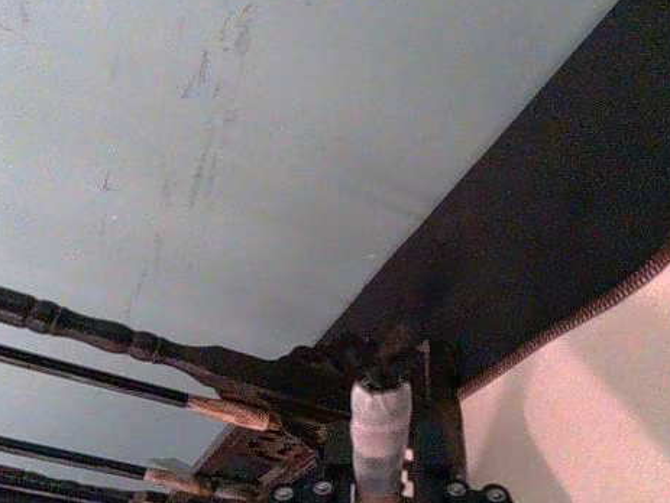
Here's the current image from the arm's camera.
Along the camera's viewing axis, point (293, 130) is 37.2 cm out.
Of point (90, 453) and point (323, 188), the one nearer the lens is point (323, 188).
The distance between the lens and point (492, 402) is 27.2 cm.
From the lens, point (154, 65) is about 34.1 cm away.
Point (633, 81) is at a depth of 25.2 cm.
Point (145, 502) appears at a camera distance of 40.9 cm.
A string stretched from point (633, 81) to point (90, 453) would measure 90.8 cm.
